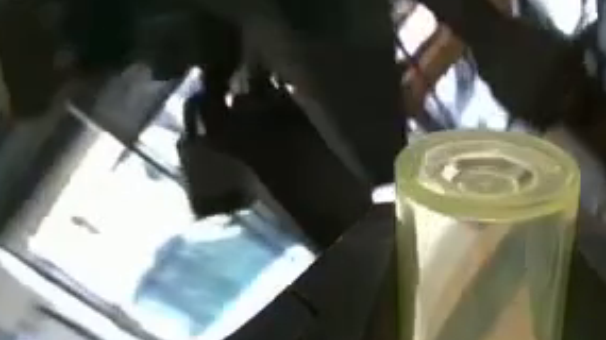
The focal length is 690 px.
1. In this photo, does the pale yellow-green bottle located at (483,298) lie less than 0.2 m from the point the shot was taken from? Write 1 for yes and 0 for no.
1
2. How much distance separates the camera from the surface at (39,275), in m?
Somewhere near 4.477 m.
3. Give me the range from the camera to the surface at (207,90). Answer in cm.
Roughly 21.8 cm from the viewpoint.
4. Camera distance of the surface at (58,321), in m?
It's about 4.482 m away.
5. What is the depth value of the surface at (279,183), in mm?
About 204 mm.
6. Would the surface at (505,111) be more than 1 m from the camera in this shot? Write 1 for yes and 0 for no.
0
